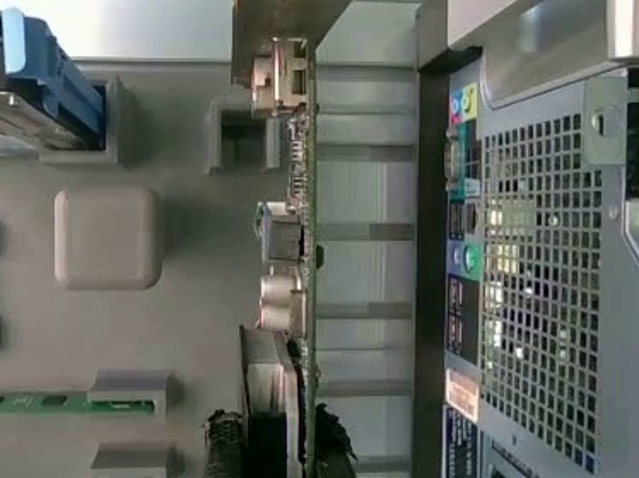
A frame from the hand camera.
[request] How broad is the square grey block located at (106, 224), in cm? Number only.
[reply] 2.9
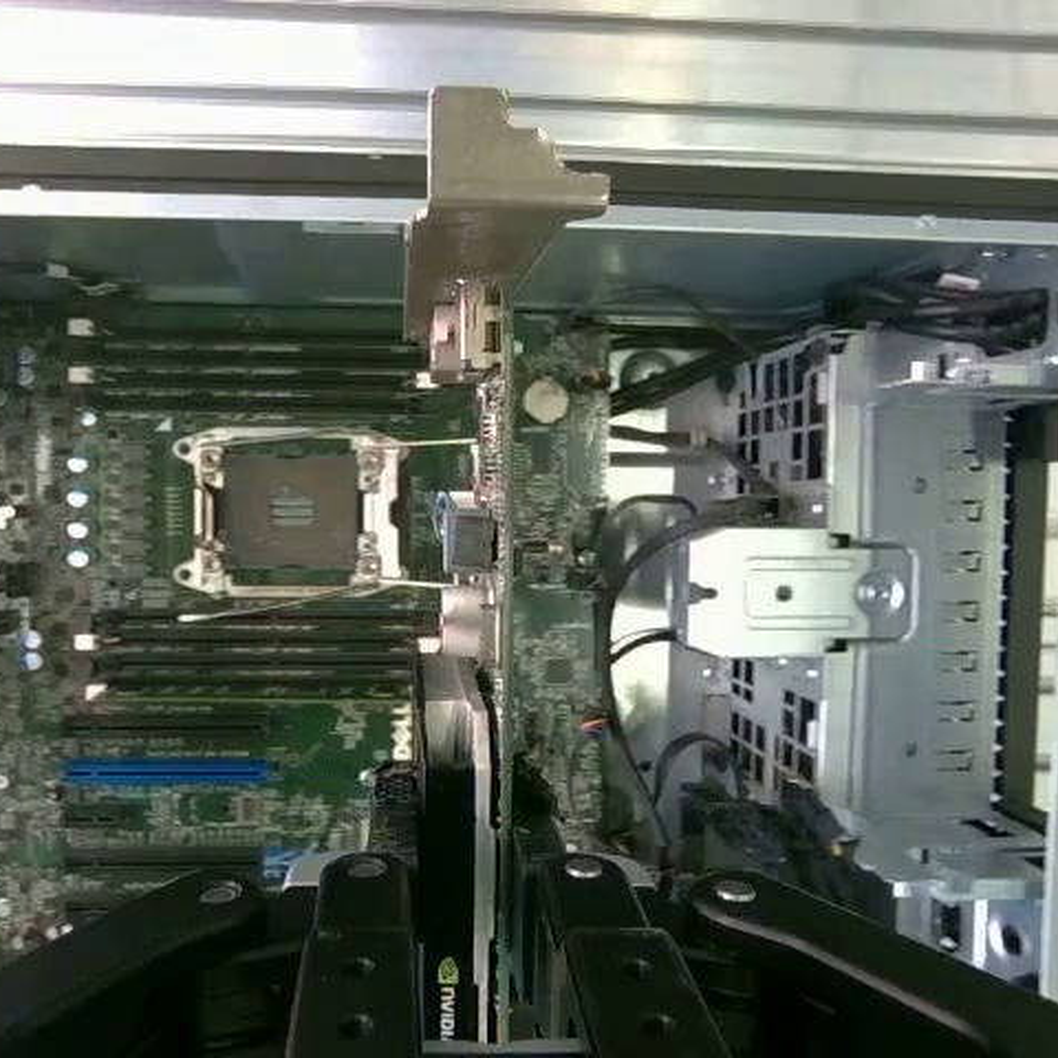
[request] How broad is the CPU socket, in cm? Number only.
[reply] 8.6
